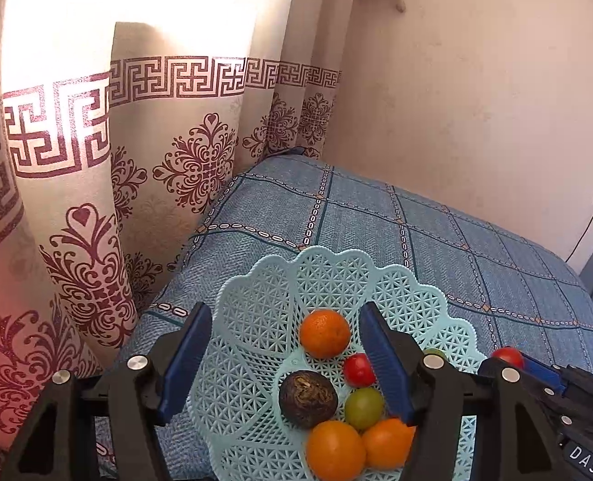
- the small red fruit at (358, 369) z distance from camera (centimetres): 18.3
- the point at (453, 199) depth estimate (centimetres): 107.6
- the green fruit at (364, 407) to the point at (155, 157) straight line (centimetres): 32.8
- camera-to-pale blue lattice basket at (241, 302) distance (centimetres): 18.8
- camera-to-green fruit at (364, 407) distance (centimetres): 15.7
- nearer item, the dark wrinkled fruit at (308, 399) vs the plain wall at (469, 97): dark wrinkled fruit
